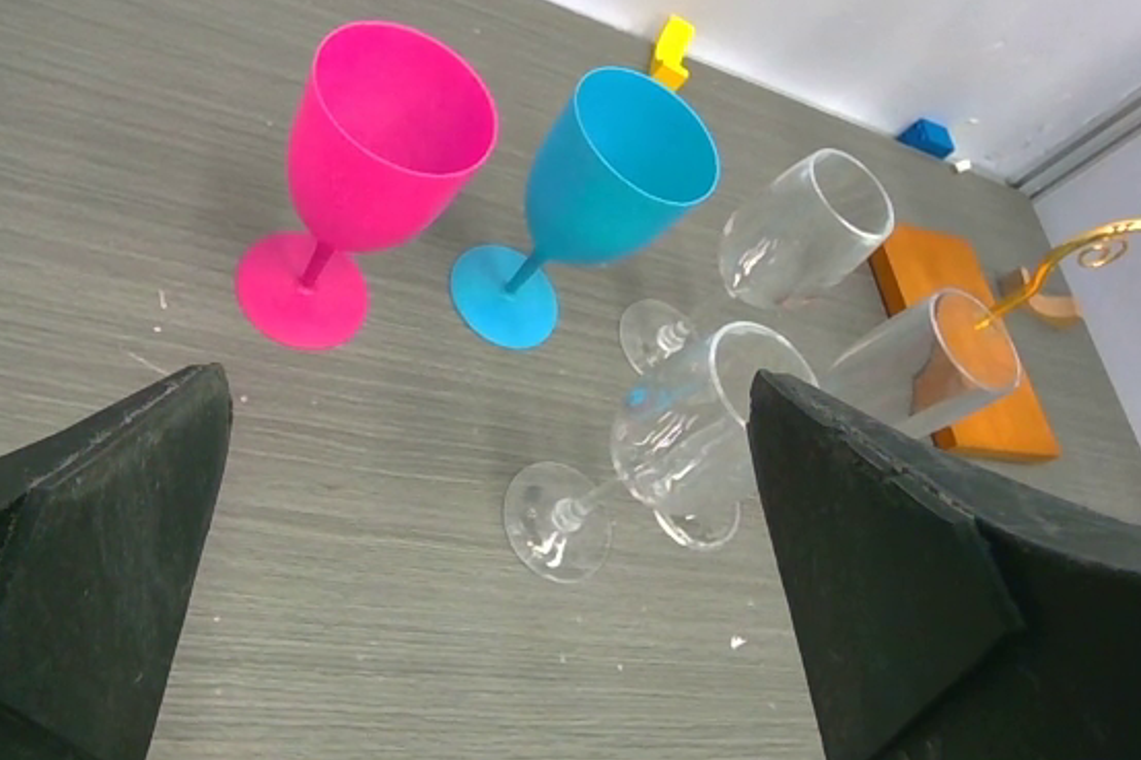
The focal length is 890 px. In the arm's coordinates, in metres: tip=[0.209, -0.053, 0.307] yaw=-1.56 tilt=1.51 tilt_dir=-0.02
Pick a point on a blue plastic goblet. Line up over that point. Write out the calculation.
Blue plastic goblet: at (608, 202)
Spot straight below the gripper: (175, 712)
Error right in the image ≈ 0.130 m
Error up in the image ≈ 0.208 m
Image right, in the arm's axes = (cos(yaw), sin(yaw)) = (cos(-1.56), sin(-1.56)) = (0.011, -1.000)
Image up, in the arm's axes = (-sin(yaw), cos(yaw)) = (1.000, 0.011)
Move = error right × image right + error up × image up = 0.130 × (0.011, -1.000) + 0.208 × (1.000, 0.011) = (0.209, -0.128) m
Target = tip + move = (0.209, -0.053) + (0.209, -0.128) = (0.418, -0.181) m
Distance to move = √(0.209² + (-0.128)²) = 0.245 m
Lined up to begin with (within 0.02 m)? 0.245 ≥ 0.02, so no
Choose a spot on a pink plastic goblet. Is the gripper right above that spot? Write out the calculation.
Pink plastic goblet: at (396, 114)
Spot straight below the gripper: (175, 712)
Error right in the image ≈ 0.031 m
Error up in the image ≈ 0.247 m
Image right, in the arm's axes = (cos(yaw), sin(yaw)) = (cos(-1.56), sin(-1.56)) = (0.011, -1.000)
Image up, in the arm's axes = (-sin(yaw), cos(yaw)) = (1.000, 0.011)
Move = error right × image right + error up × image up = 0.031 × (0.011, -1.000) + 0.247 × (1.000, 0.011) = (0.247, -0.028) m
Target = tip + move = (0.209, -0.053) + (0.247, -0.028) = (0.456, -0.081) m
Distance to move = √(0.247² + (-0.028)²) = 0.249 m
Lined up (within 0.02 m)? 0.249 ≥ 0.02, so no
